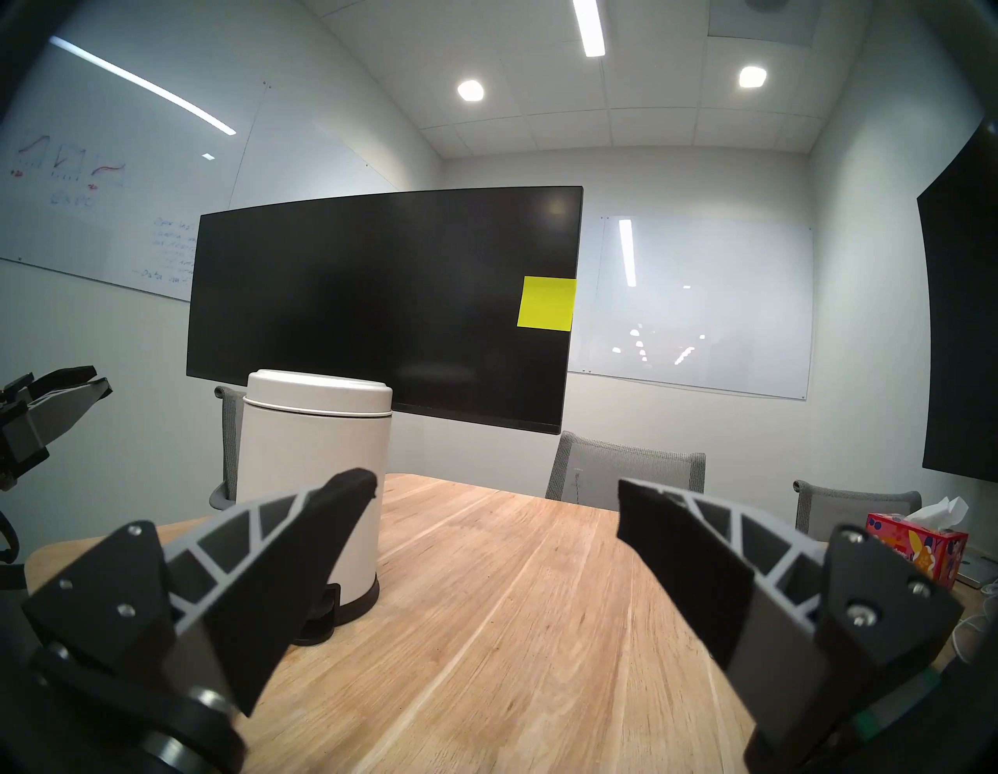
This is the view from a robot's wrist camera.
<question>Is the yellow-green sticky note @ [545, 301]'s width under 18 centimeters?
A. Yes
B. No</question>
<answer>A</answer>
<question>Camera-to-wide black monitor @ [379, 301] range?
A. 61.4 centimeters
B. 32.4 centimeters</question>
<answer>A</answer>
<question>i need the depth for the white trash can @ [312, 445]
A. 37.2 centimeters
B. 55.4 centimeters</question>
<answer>A</answer>
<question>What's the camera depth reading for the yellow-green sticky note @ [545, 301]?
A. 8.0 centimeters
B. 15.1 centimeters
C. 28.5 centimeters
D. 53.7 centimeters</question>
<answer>D</answer>
